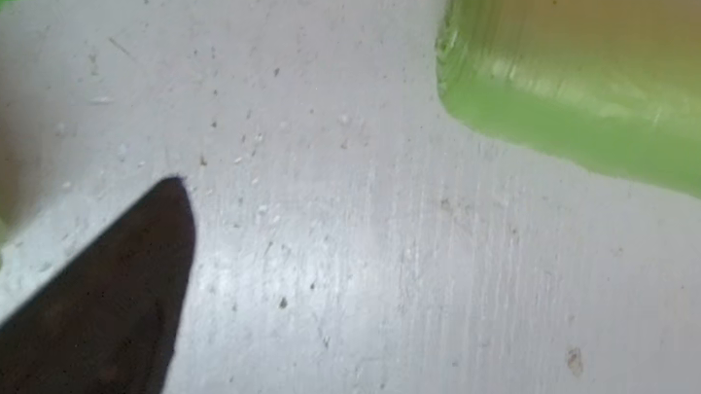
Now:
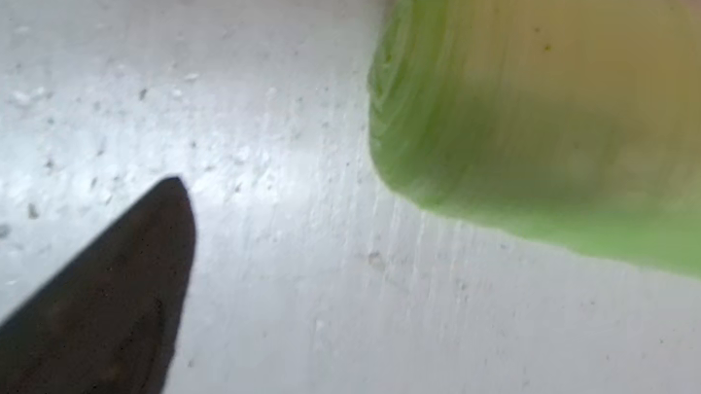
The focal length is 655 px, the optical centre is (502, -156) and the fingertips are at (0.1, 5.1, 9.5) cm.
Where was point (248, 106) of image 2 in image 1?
[349, 81]
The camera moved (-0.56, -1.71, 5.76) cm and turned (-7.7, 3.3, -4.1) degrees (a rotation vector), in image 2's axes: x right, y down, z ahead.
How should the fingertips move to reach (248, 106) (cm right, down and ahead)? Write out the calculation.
In image 1: (349, 81)
Lens distortion: small
With the camera's turn undone = (349, 81) rotated by (7.7, -3.3, 4.1) degrees = (302, -24)
Parallax in y = -24 − 106 = -130 px
Pixels from centre = -24 − (-156) = 132 px
Depth = (focal length × move down − pixels from centre × move ahead) ÷ parallax = (655 × (-1.71) − 132 × 5.76) ÷ (-130) = (-1120.05 − 760.32) ÷ (-130) = -1880.37 ÷ (-130) = 14.5 cm
Right of the camera ≈ -5.6 cm
Down from the camera ≈ 5.4 cm
From the fingertips = (right, down, depth) − fingertips = (-5.6, 5.4, 14.5) − (0.1, 5.1, 9.5) = (-5.7, 0.3, 5.0) cm
Is that point where the fingertips would close? no
